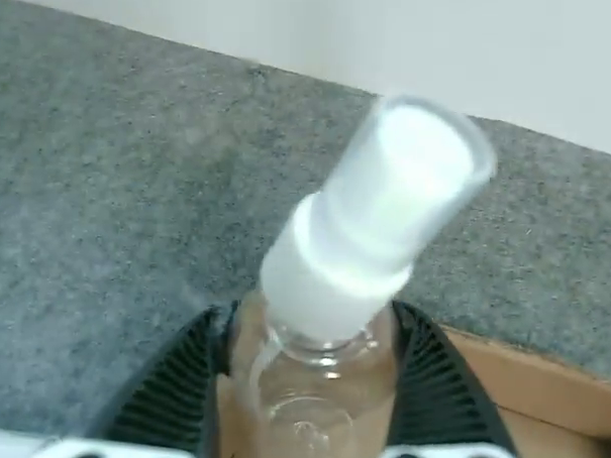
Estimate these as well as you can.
Is the spot at pixel (403,10) at a shallower depth than the spot at pixel (0,105)?
Answer:
Yep.
Find the depth of the spot at pixel (608,131).
Answer:
0.244 m.
How far does the camera sit from the spot at pixel (7,447)?
Answer:
0.165 m.
Depth of the spot at pixel (28,30) from the viewer?
Answer:
0.333 m.
Depth estimate for the spot at pixel (466,113), please.
Answer:
0.271 m.
Where along the depth axis is the spot at pixel (541,225), counting from the camera?
Answer:
0.226 m.
I need the actual distance from the spot at pixel (608,131) to the spot at pixel (7,447), not the on-screen one.
Answer:
0.312 m.
